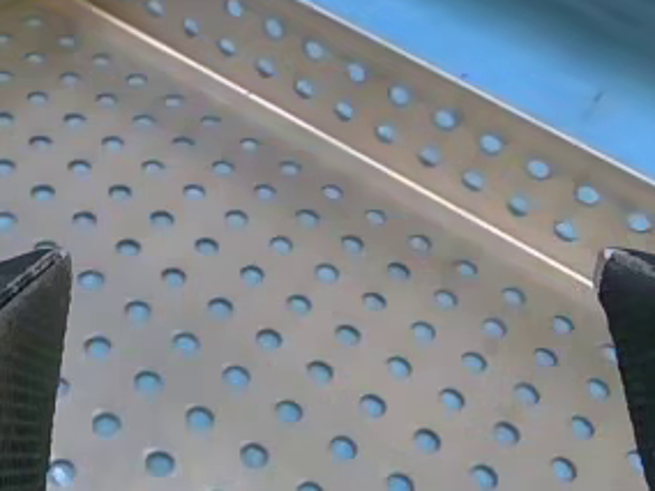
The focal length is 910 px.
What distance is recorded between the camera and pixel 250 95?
295 millimetres

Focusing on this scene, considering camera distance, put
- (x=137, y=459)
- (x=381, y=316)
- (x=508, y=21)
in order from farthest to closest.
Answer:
1. (x=508, y=21)
2. (x=381, y=316)
3. (x=137, y=459)

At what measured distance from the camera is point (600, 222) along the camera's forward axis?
0.268m

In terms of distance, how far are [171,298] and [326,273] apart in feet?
0.149

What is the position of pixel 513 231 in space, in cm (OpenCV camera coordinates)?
(5.4, -0.4, 27.9)

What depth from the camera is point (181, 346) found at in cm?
22.2

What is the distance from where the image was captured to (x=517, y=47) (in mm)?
355

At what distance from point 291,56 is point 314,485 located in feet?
0.449

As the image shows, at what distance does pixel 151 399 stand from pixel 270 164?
93mm

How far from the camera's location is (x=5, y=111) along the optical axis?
26.0 centimetres

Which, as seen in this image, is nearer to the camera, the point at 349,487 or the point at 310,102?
the point at 349,487

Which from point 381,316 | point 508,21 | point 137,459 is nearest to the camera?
point 137,459

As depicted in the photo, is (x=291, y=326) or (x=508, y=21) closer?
(x=291, y=326)

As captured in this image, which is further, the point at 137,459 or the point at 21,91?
the point at 21,91

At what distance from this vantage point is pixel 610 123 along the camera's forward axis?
13.14 inches

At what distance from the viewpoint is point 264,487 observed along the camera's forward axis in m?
0.200

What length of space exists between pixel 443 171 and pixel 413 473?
0.100 m

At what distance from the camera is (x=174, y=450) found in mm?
200

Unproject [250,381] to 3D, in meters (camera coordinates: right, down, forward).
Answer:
(-0.019, 0.032, 0.219)

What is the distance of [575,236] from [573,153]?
0.084ft

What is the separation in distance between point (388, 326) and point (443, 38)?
147 mm

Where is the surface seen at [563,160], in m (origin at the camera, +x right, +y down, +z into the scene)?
(0.066, -0.024, 0.264)

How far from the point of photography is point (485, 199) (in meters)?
0.279
